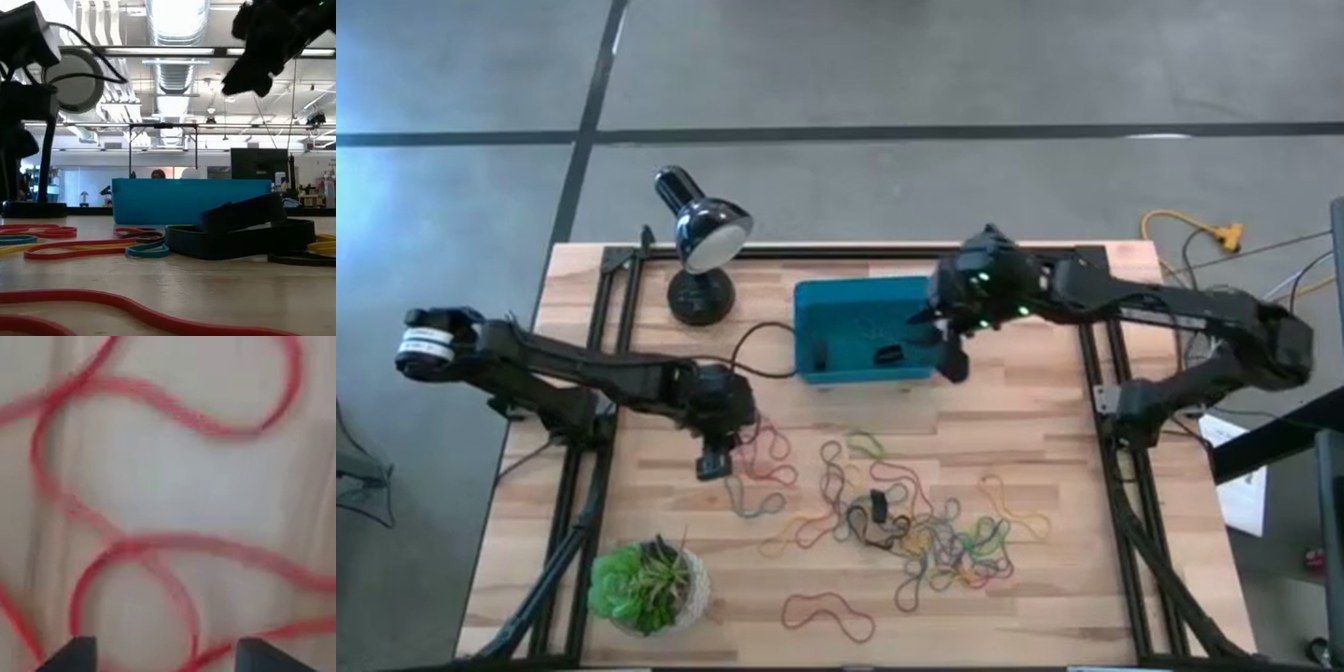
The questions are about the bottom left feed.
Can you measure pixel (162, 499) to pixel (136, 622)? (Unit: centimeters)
2.8 cm
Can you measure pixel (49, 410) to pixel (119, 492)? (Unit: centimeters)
2.4 cm
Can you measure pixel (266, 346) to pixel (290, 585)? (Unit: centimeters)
5.5 cm
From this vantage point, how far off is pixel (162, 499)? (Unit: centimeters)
14.3 cm
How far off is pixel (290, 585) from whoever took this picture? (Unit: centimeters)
14.6 cm
